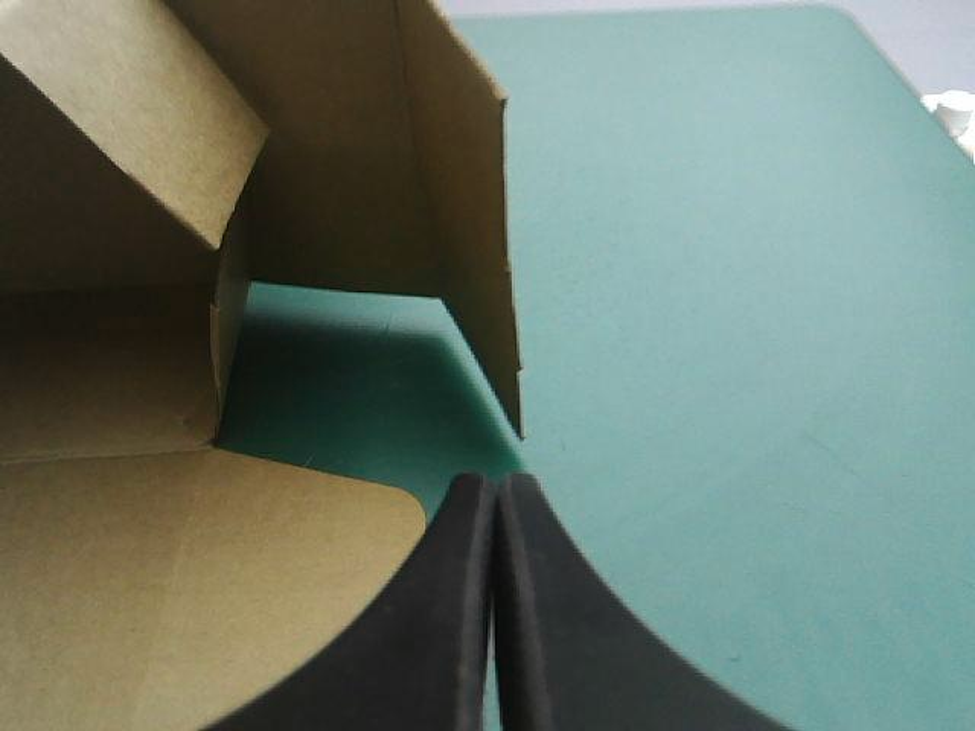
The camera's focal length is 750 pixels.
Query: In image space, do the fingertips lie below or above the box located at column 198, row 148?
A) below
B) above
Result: A
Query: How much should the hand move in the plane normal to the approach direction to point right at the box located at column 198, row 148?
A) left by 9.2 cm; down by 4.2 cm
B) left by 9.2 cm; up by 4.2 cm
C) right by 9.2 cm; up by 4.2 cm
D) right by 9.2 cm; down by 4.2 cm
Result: B
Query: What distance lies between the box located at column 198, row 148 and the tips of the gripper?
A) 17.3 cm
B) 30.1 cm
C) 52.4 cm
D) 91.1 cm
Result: A
